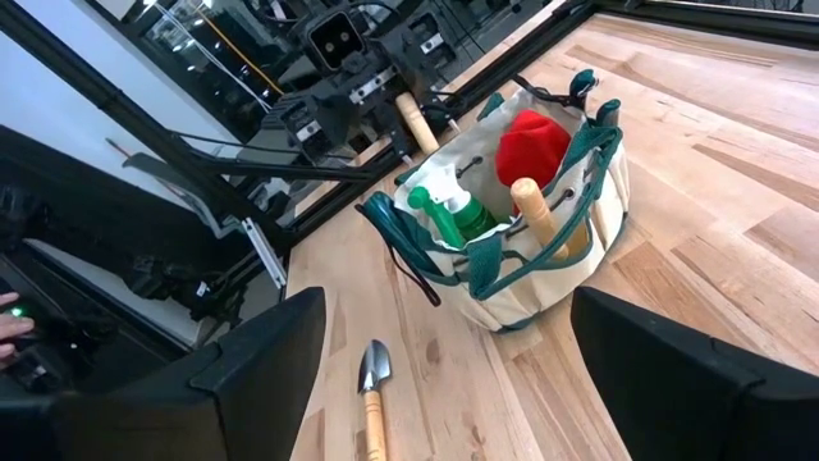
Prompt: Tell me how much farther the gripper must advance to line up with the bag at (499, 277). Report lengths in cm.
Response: 18.2 centimeters or so.

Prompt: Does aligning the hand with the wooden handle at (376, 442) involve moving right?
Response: no

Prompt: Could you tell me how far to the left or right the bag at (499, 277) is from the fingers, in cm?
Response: 5.0 centimeters right.

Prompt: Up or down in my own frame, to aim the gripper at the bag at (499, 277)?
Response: For pointing at the bag at (499, 277), the required vertical shift in gripper coordinates is down.

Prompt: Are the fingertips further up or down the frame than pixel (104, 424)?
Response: The fingertips are further up in the frame.

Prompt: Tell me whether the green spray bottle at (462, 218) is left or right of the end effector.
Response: Right!

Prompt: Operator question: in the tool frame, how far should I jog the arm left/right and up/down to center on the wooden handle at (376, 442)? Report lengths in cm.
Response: The in-plane displacement from the gripper axis to the wooden handle at (376, 442) amounts to 5.2 centimeters left and 28.1 centimeters down.

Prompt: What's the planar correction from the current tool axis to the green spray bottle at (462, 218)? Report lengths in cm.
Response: Move the gripper 2.8 centimeters right and 6.3 centimeters down.

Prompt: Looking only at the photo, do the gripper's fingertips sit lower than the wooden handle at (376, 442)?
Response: No.

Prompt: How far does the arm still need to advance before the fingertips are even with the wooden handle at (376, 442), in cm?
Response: The wooden handle at (376, 442): 21.0 centimeters.

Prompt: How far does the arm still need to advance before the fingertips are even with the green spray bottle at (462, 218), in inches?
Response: 9.9 inches forward.

